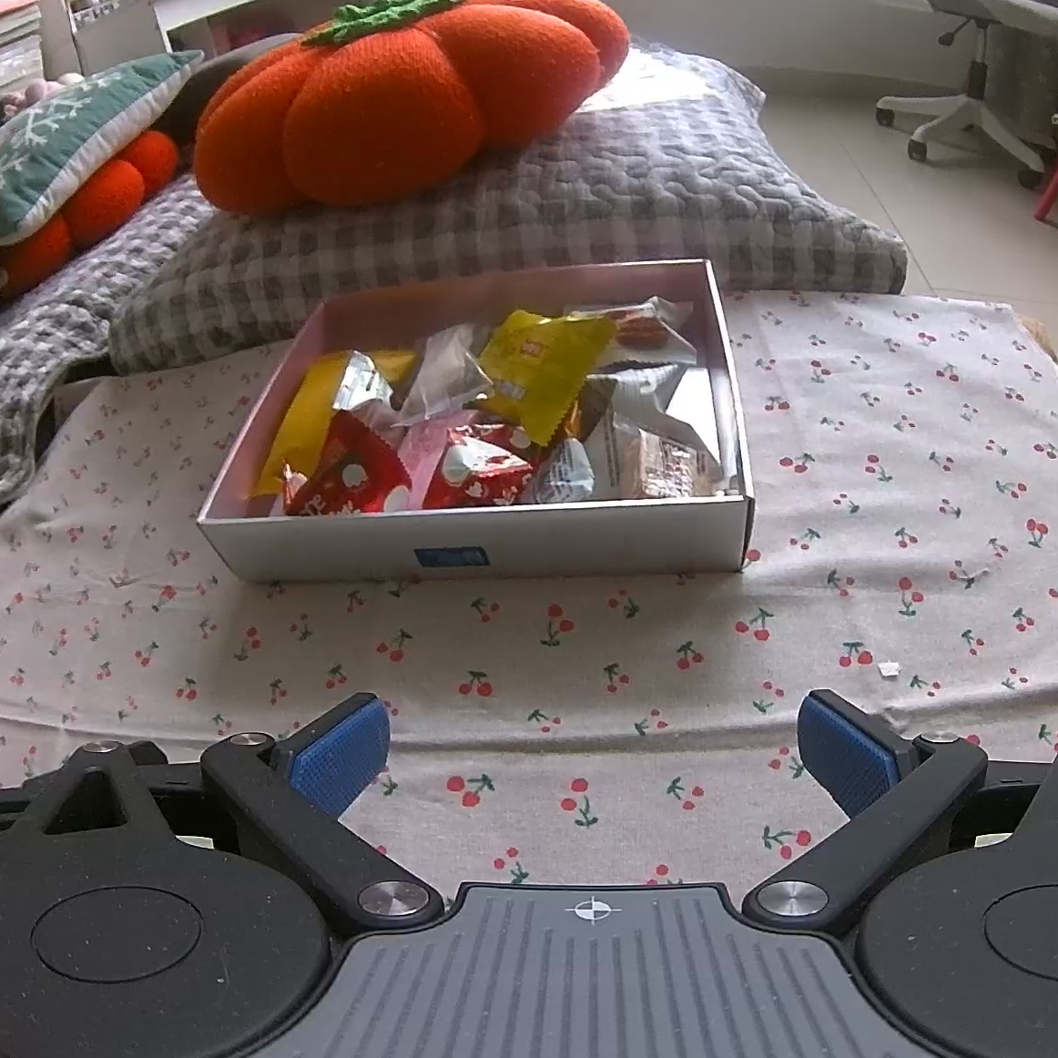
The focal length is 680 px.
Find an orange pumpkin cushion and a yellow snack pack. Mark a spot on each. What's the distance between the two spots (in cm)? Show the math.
Orange pumpkin cushion: at (382, 98), depth ~ 35.4 cm
Yellow snack pack: at (539, 361), depth ~ 30.0 cm
Gap across the image ~ 22.9 cm
Depth gap = 35.4 - 30.0 = 5.4 cm
Straight-line distance = sqrt(gap across the image**2 + depth gap**2) = sqrt(22.9**2 + 5.4**2) = 23.5 cm
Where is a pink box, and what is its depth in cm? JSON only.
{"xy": [701, 534], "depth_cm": 27.1}
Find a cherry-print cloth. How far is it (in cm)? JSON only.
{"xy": [954, 522], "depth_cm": 29.3}
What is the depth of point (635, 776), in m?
0.24
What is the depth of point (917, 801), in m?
0.07
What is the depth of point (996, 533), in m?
0.29
